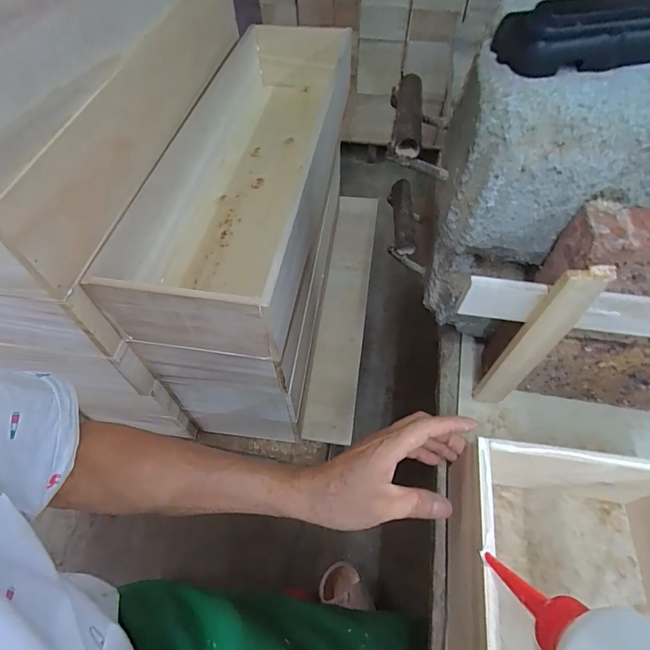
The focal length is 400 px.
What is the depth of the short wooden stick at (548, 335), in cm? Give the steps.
Endpoints: (599, 265), (482, 402)
True span ≈ 14.9 cm
Apparent span = √((599 − 482)² + (402 − 265)²) = 180 px
Depth = focal length × true span ÷ apparent span = 400 × 14.9 ÷ 180 = 33.1 cm
